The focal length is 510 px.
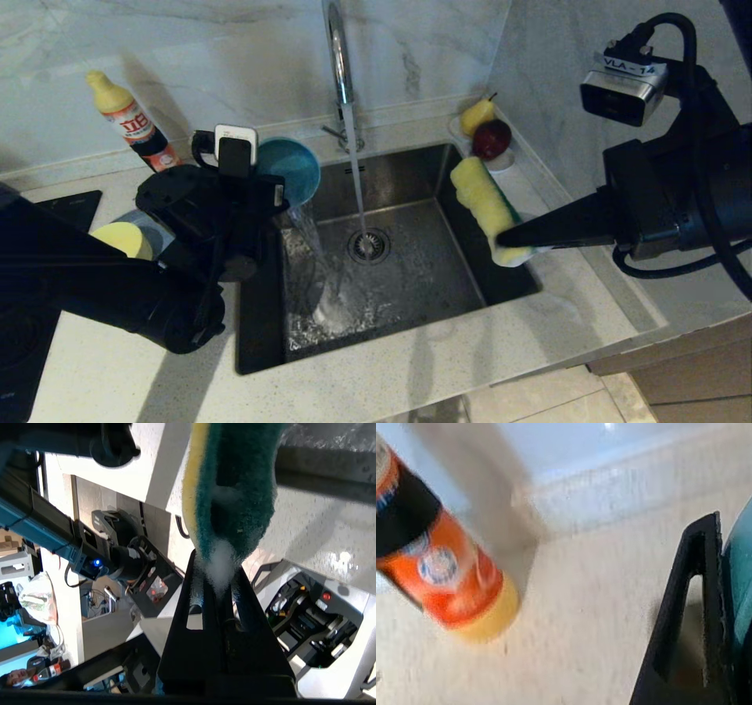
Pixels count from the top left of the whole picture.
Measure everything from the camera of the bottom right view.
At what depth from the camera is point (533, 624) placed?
0.37 metres

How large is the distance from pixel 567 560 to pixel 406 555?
12.1cm

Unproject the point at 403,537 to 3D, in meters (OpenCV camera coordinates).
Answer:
(-0.091, -0.016, 0.324)

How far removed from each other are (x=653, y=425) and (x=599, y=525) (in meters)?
0.10

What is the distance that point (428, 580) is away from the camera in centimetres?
34.1

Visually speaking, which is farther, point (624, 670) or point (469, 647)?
point (469, 647)

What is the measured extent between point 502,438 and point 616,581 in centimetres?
13.4

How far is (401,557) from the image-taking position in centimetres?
33.0

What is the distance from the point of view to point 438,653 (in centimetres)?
40.2

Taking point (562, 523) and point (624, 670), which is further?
point (562, 523)

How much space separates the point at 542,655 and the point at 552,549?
103mm

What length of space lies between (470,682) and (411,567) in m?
0.09

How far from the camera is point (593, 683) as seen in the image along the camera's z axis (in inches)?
12.29

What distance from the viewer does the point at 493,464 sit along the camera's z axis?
0.40 meters

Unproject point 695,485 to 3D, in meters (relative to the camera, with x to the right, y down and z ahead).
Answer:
(0.099, -0.060, 0.374)

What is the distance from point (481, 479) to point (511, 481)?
2.3 centimetres

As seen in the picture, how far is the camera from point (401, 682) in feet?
1.31

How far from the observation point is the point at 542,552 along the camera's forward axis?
42.6 cm

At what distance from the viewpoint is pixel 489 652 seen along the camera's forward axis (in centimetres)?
37.6

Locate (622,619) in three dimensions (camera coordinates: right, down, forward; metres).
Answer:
(0.039, 0.036, 0.334)
